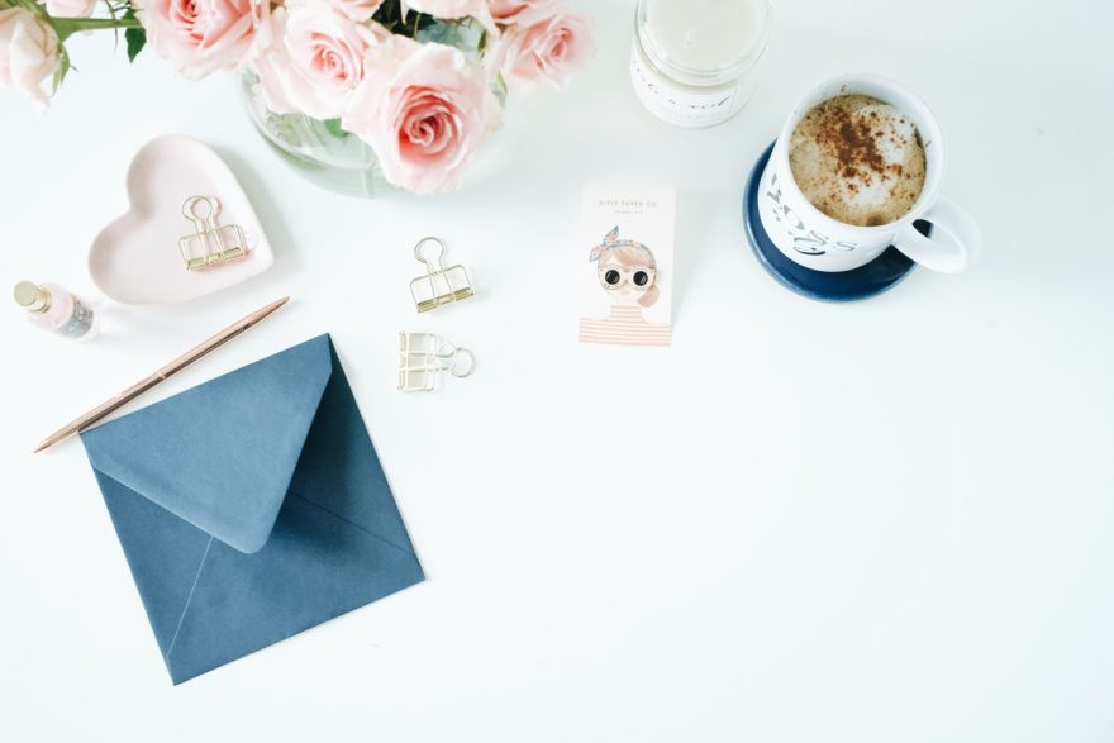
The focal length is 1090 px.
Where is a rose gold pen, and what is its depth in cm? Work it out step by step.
Position in the image: (160, 375)
Edge pixels: (36, 451), (289, 299)
Size in pixels = sqrt((289 - 36)^2 + (451 - 299)^2) = 295 px
True size: about 14.9 cm
Distance from the camera = focal length * true size / size in pixels = 1090 * 14.9 / 295 = 55.1 cm
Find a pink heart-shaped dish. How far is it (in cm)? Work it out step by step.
Position in the image: (163, 224)
Edge pixels: (119, 301), (222, 160)
Size in pixels = sqrt((222 - 119)^2 + (301 - 160)^2) = 175 px
True size: about 8.8 cm
Distance from the camera = focal length * true size / size in pixels = 1090 * 8.8 / 175 = 54.8 cm
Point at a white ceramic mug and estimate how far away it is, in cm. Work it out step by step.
Position in the image: (852, 239)
Edge pixels: (763, 174), (981, 234)
Size in pixels = sqrt((981 - 763)^2 + (234 - 174)^2) = 226 px
True size: about 10.1 cm
Distance from the camera = focal length * true size / size in pixels = 1090 * 10.1 / 226 = 48.7 cm
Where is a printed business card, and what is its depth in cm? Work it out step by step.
Position in the image: (627, 266)
Edge pixels: (624, 344), (631, 190)
Size in pixels = sqrt((631 - 624)^2 + (344 - 190)^2) = 154 px
True size: about 7.8 cm
Distance from the camera = focal length * true size / size in pixels = 1090 * 7.8 / 154 = 55.2 cm
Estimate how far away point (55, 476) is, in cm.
55.4
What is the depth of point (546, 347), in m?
0.550
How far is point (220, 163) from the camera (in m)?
0.544
